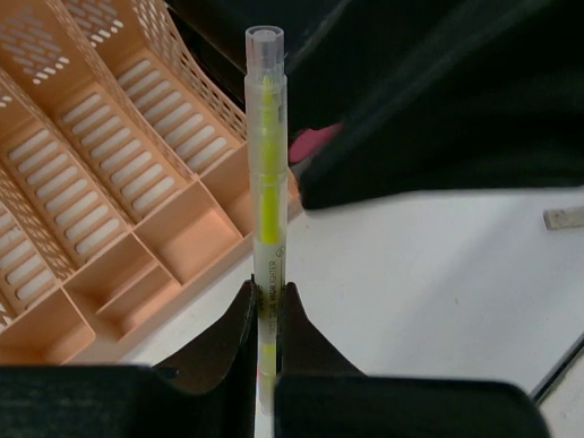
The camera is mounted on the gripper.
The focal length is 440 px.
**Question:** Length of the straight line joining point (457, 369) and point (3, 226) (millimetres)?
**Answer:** Approximately 532 mm

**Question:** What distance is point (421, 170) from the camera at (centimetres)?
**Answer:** Approximately 11.2 cm

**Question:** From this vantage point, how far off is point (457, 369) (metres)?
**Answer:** Approximately 0.440 m

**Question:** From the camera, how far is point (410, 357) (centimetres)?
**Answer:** Approximately 44.6 cm

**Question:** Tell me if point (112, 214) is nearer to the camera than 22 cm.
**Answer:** No

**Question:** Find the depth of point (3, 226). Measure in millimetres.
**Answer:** Approximately 515 mm

